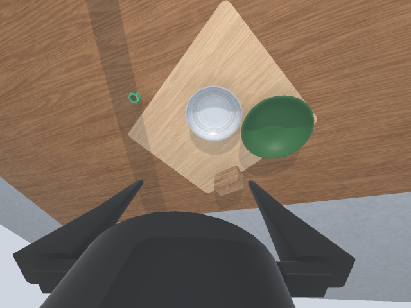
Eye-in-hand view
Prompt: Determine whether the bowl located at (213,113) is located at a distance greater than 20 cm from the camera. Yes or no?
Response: yes

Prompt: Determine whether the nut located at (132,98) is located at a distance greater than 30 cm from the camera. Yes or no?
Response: yes

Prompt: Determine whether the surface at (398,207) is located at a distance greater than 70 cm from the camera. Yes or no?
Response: yes

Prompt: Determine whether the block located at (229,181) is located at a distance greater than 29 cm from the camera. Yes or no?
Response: yes

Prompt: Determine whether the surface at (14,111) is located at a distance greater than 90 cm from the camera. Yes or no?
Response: no

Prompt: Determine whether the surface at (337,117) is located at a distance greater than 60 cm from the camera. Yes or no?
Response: no

